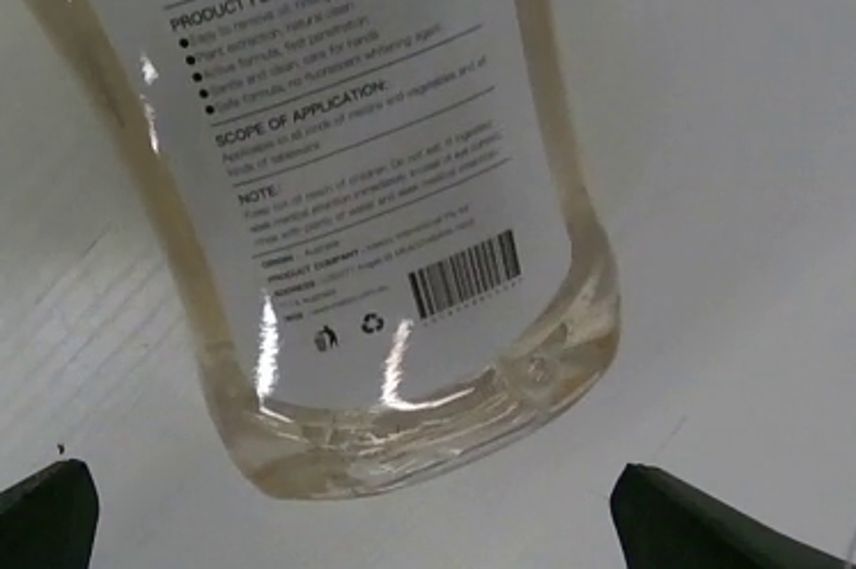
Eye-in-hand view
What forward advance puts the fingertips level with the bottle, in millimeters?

45

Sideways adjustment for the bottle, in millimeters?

9 to the left

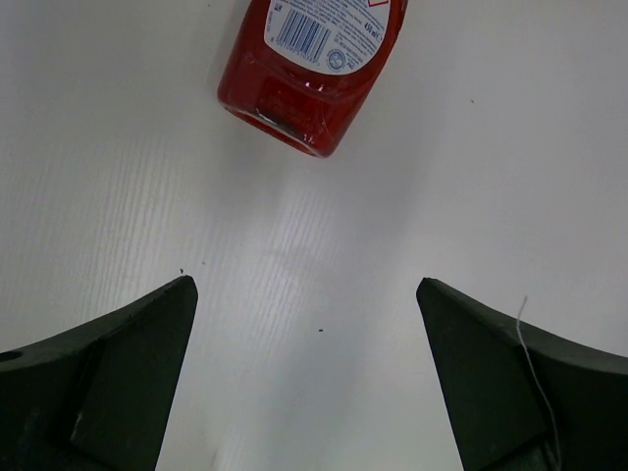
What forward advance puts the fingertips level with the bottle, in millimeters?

144

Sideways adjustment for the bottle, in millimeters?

3 to the left

